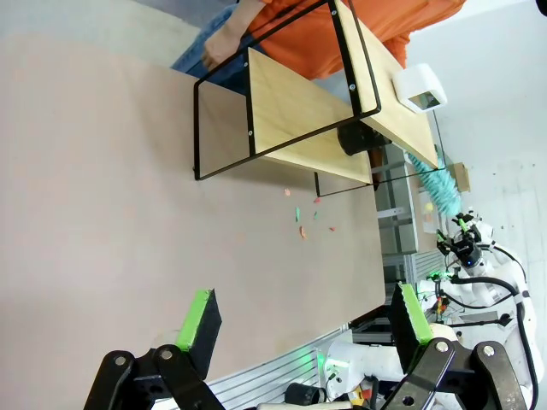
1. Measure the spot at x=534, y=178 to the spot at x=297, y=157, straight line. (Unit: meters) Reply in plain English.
Between the spot at x=534, y=178 and the spot at x=297, y=157, the distance is 3.48 m.
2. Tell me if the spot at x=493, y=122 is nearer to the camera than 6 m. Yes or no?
Yes
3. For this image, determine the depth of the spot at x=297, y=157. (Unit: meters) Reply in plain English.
Along the camera's viewing axis, the spot at x=297, y=157 is 0.54 m out.
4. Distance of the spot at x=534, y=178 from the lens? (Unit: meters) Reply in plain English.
From the lens, the spot at x=534, y=178 is about 2.55 m away.
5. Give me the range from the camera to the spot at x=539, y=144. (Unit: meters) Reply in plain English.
From where the picture was taken, the spot at x=539, y=144 is about 2.49 m away.
